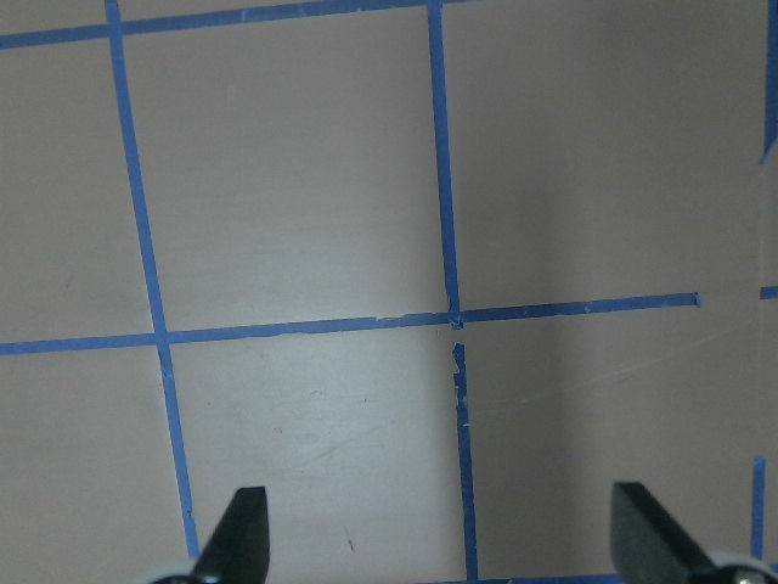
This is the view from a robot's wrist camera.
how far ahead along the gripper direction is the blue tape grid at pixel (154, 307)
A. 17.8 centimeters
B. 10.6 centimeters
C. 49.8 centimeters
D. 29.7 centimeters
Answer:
D
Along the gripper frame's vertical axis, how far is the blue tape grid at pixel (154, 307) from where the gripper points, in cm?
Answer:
up 1.3 centimeters
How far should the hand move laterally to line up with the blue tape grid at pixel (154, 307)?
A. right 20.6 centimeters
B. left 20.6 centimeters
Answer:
B
